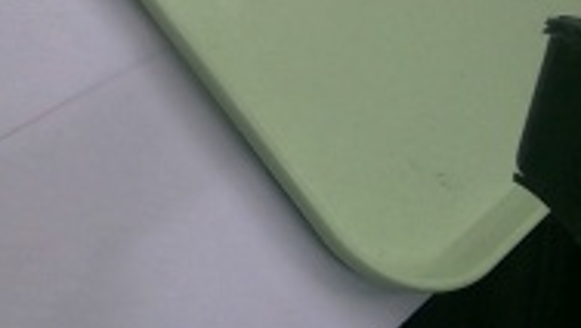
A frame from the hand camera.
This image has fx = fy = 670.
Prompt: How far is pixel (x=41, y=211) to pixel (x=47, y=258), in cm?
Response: 1.3 cm

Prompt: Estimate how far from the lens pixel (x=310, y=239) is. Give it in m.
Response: 0.204 m

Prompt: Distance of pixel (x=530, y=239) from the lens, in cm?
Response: 24.2 cm

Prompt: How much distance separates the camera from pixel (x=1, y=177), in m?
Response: 0.170 m

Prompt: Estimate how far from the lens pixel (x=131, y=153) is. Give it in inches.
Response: 7.4 in

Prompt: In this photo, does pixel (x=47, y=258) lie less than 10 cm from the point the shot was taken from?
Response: no

